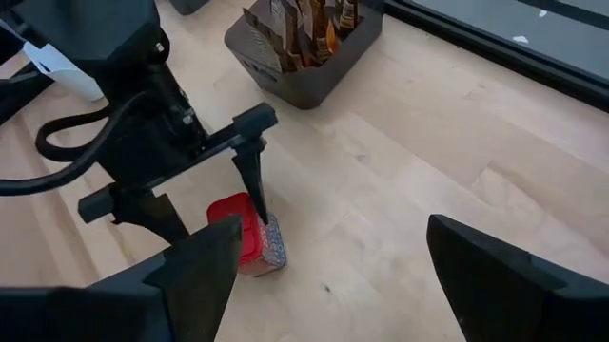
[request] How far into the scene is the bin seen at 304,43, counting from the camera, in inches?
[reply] Around 15.1 inches
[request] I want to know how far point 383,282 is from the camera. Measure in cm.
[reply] Around 30.6 centimeters
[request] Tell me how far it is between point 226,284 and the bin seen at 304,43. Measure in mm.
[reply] Around 353 millimeters
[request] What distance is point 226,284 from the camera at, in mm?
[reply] Around 91 millimeters
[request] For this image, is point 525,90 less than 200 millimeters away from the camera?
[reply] No
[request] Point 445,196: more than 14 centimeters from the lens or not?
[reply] Yes
